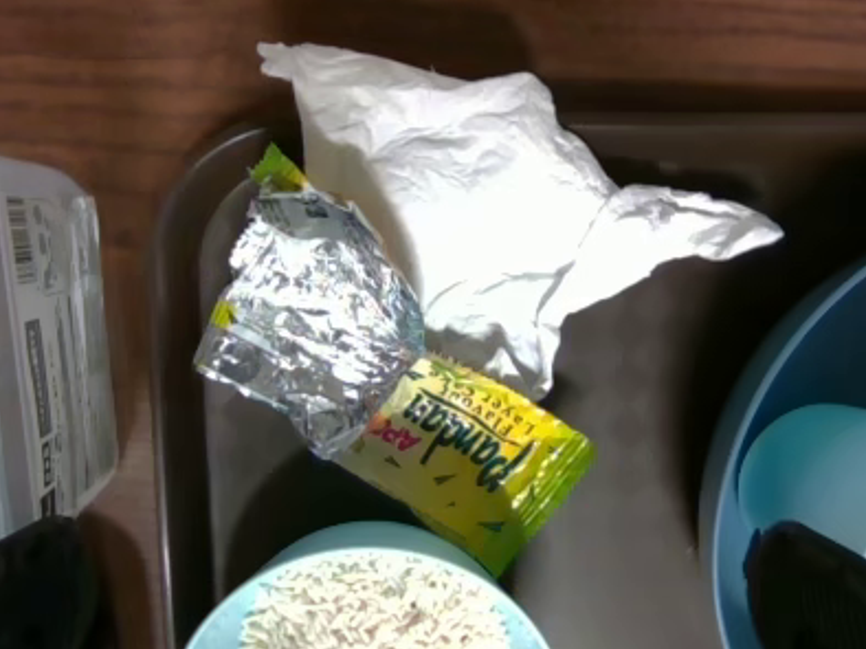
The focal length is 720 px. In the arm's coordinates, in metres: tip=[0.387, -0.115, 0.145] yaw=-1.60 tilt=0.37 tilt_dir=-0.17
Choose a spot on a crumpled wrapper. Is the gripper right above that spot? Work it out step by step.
Crumpled wrapper: at (348, 339)
Where the gripper would land: (393, 374)
Error right in the image ≈ -0.014 m
Error up in the image ≈ 0.012 m
Image right, in the arm's axes = (cos(yaw), sin(yaw)) = (cos(-1.60), sin(-1.60)) = (-0.029, -1.000)
Image up, in the arm's axes = (-sin(yaw), cos(yaw)) = (1.000, -0.029)
Move = error right · image right + error up · image up = -0.014 · (-0.029, -1.000) + 0.012 · (1.000, -0.029) = (0.012, 0.014) m
Target = tip + move = (0.387, -0.115) + (0.012, 0.014) = (0.399, -0.101) m
Length of the move = √(0.012² + 0.014²) = 0.018 m
Lined up (within 0.02 m)? 0.018 < 0.02, so yes
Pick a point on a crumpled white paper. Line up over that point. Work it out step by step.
Crumpled white paper: at (478, 196)
Where the gripper would land: (393, 374)
Error right in the image ≈ 0.025 m
Error up in the image ≈ 0.056 m
Image right, in the arm's axes = (cos(yaw), sin(yaw)) = (cos(-1.60), sin(-1.60)) = (-0.029, -1.000)
Image up, in the arm's axes = (-sin(yaw), cos(yaw)) = (1.000, -0.029)
Move = error right · image right + error up · image up = 0.025 · (-0.029, -1.000) + 0.056 · (1.000, -0.029) = (0.055, -0.027) m
Target = tip + move = (0.387, -0.115) + (0.055, -0.027) = (0.442, -0.142) m
Length of the move = √(0.055² + (-0.027)²) = 0.061 m
Lined up to begin with (within 0.02 m)? 0.061 ≥ 0.02, so no
